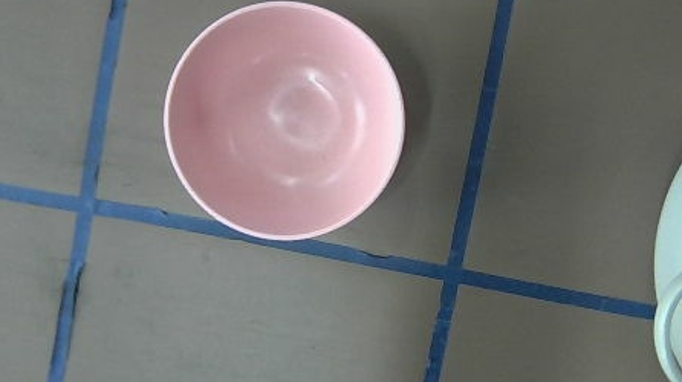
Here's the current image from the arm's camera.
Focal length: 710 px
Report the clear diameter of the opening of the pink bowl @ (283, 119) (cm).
12.6
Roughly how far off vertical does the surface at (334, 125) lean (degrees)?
84
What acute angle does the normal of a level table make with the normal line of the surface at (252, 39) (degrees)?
57
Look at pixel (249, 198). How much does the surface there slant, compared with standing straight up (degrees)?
31
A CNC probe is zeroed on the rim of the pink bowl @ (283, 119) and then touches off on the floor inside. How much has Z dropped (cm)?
4.5
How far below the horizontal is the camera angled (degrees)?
82
